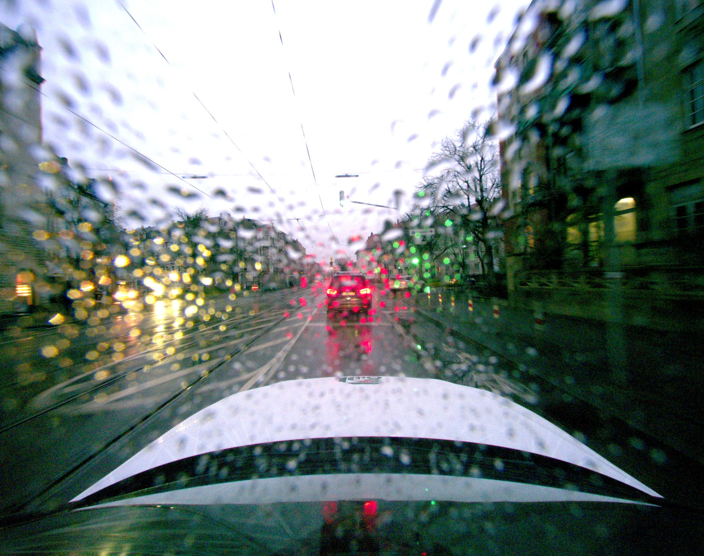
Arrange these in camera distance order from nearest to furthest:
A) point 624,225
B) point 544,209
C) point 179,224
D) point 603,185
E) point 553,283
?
point 603,185, point 553,283, point 624,225, point 544,209, point 179,224

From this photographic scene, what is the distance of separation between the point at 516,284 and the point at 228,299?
959 inches

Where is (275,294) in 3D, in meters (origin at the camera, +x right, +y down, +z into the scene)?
(-8.48, 1.85, 27.34)

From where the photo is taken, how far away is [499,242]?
1170cm

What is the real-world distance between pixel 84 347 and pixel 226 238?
70.9m

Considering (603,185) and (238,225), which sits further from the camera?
(238,225)

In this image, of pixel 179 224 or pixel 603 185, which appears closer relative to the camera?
pixel 603 185

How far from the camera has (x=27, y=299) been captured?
15.1 m

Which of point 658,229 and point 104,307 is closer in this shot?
point 658,229

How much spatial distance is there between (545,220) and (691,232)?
34.6 ft

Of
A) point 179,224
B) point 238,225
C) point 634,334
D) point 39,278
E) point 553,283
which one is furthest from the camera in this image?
point 238,225

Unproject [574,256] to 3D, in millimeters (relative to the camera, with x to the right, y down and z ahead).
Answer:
(11715, -1085, 14203)

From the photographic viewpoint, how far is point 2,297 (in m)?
15.0

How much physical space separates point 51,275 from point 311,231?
19.4m

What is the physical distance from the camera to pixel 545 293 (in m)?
8.64

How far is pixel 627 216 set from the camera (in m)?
12.1

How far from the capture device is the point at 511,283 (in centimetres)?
1025

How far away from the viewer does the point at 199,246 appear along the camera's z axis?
115 ft

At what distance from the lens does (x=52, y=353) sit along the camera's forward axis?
20.3ft

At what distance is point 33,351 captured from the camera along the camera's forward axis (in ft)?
22.2

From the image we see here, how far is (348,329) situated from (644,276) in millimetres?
7936

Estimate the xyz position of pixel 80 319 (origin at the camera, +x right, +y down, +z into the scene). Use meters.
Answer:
(-15.21, 2.34, 14.49)

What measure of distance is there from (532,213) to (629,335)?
13.9m
